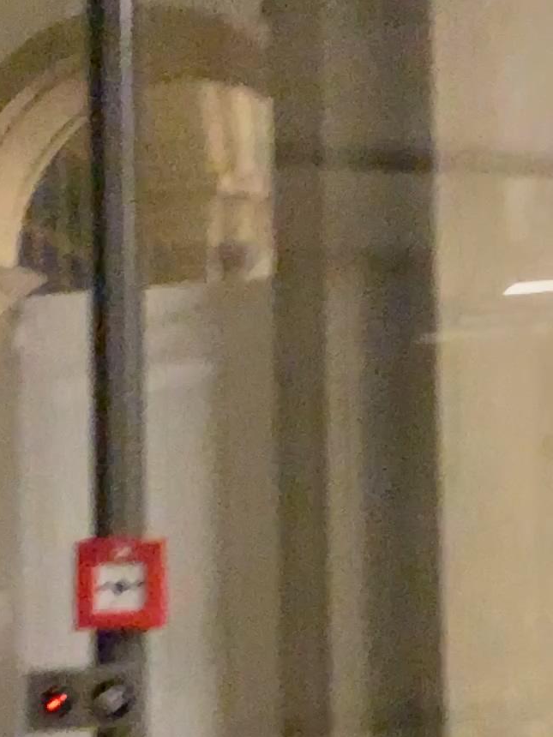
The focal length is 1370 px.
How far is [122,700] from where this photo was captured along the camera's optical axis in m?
1.94

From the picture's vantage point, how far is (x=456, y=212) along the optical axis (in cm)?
269

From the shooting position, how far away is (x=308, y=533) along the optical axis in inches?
109

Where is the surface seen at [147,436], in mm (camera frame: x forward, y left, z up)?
(2099, 196, -105)

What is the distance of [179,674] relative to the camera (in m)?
2.06

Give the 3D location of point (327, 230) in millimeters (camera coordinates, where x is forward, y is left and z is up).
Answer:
(2840, -106, 279)

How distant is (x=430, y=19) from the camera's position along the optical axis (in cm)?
273

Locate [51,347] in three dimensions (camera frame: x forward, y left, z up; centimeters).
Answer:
(214, 35, 3)

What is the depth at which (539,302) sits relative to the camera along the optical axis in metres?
2.70

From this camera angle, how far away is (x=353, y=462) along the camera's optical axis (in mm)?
2736

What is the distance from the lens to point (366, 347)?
2.76m

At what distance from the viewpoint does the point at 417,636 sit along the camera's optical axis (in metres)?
2.62
